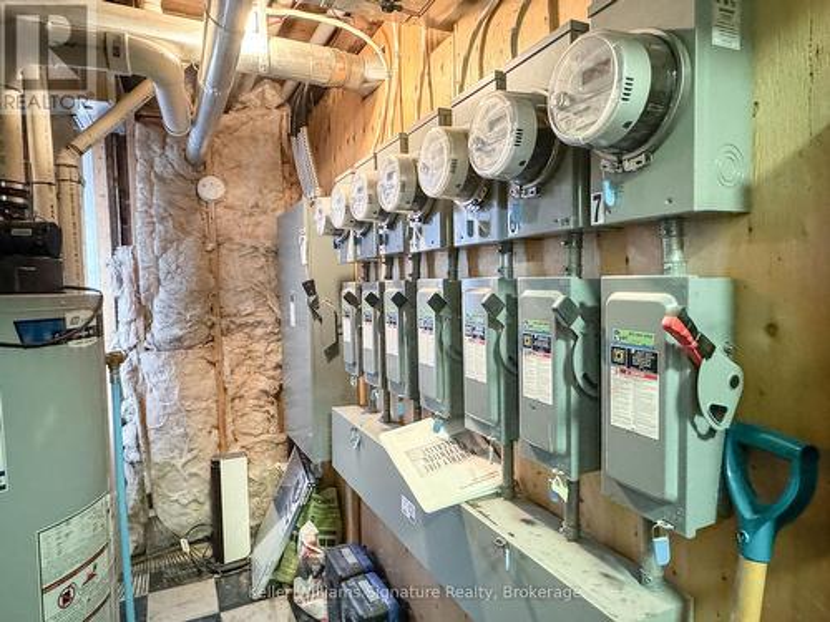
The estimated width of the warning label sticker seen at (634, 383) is 2.6 inches.
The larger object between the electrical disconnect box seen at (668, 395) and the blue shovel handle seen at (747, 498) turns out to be the electrical disconnect box.
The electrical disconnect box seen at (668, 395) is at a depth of 28.2 inches.
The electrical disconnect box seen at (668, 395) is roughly 6.5 inches across.
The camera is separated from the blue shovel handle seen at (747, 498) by 27.8 inches.
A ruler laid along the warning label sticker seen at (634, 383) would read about 5.4 inches.
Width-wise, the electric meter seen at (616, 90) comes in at 7.4 inches.
